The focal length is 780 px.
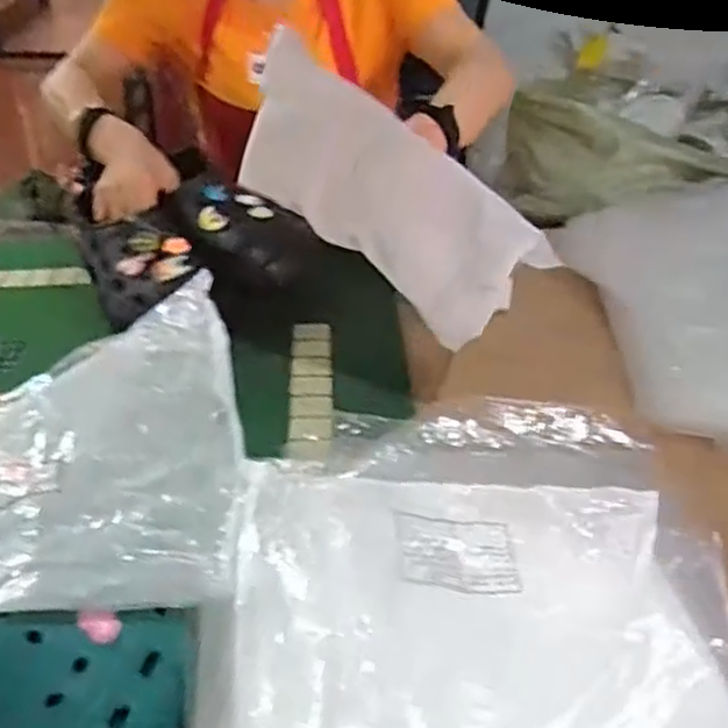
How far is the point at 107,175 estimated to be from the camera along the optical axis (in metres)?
0.821

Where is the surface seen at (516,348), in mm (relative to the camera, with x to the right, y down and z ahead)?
(158, -16, 801)

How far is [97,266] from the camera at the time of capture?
801mm

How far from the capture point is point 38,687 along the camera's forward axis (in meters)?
0.422

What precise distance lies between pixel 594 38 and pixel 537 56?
162 mm

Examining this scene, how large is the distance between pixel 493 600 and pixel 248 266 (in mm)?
429

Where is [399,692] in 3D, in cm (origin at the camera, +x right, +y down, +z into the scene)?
(2.0, 18.1, 42.8)

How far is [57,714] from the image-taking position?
41.9 cm

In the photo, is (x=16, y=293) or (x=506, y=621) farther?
(x=16, y=293)

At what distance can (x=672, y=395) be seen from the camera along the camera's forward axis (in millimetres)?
719

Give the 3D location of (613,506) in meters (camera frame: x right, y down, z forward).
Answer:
(0.165, 0.094, 0.514)

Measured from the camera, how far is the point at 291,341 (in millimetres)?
799

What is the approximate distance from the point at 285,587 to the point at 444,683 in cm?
10.5

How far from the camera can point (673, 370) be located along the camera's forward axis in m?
0.732

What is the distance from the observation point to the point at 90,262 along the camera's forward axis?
2.638 feet

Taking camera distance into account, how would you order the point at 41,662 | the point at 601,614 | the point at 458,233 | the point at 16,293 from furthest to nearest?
1. the point at 16,293
2. the point at 458,233
3. the point at 601,614
4. the point at 41,662

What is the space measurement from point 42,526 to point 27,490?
0.110 feet

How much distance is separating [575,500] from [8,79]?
1.736 meters

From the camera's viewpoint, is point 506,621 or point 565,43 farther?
point 565,43

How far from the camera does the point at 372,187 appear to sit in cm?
66.7

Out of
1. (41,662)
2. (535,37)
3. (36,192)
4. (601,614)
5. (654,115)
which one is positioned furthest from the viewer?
(535,37)

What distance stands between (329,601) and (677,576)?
22.4 centimetres

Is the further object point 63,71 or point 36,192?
point 36,192
